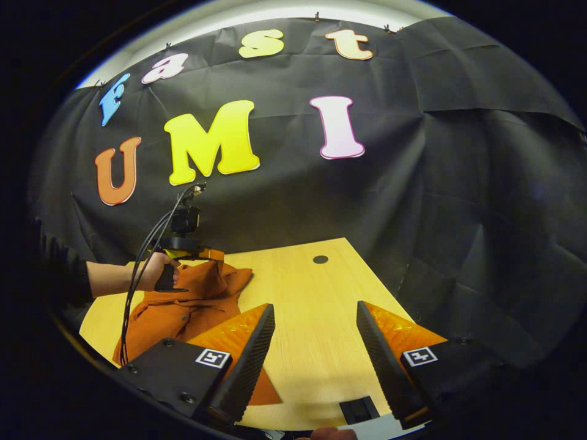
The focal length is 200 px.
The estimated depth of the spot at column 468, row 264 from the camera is 521 millimeters.
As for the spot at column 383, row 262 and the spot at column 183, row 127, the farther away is the spot at column 383, row 262.
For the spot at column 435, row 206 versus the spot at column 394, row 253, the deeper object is the spot at column 394, row 253.
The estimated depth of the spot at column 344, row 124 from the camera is 665 millimeters.
